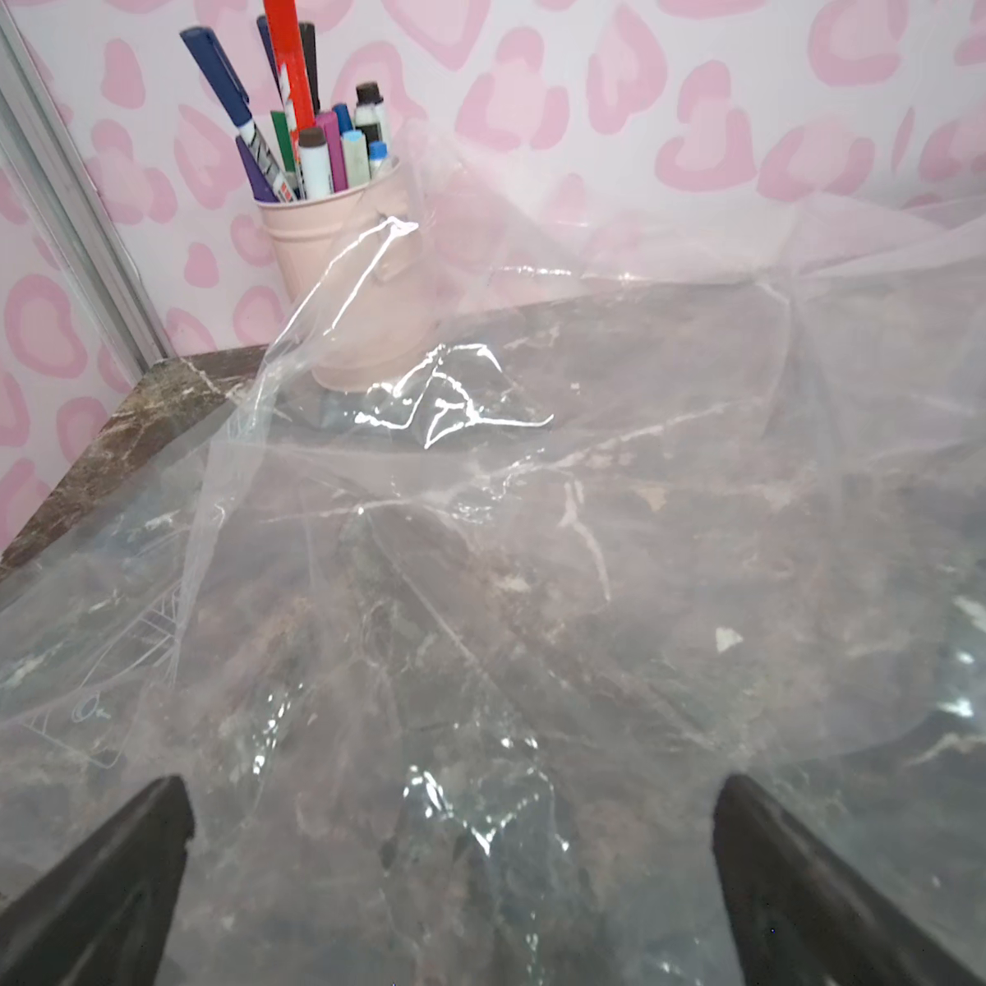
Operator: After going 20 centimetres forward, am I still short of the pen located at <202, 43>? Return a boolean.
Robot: True
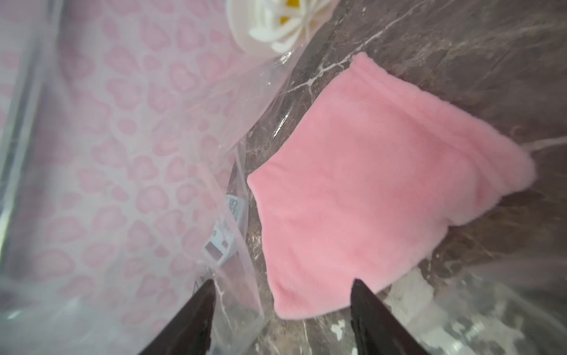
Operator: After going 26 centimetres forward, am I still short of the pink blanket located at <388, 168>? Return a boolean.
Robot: False
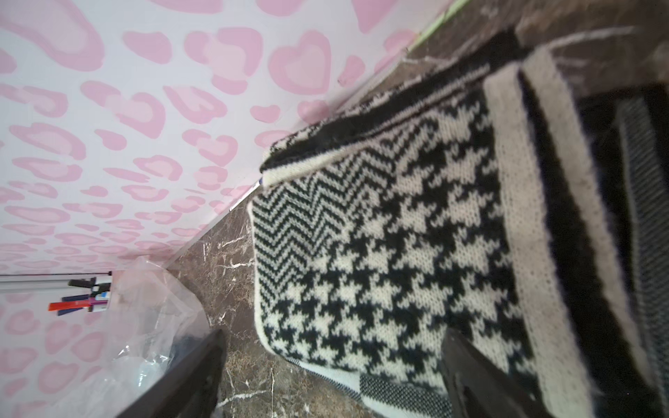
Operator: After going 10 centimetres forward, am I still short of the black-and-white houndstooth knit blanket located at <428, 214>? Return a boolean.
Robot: False
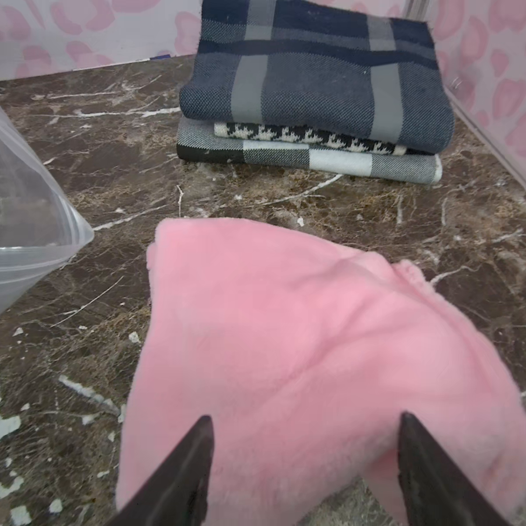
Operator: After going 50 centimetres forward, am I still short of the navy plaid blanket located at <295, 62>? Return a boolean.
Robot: False
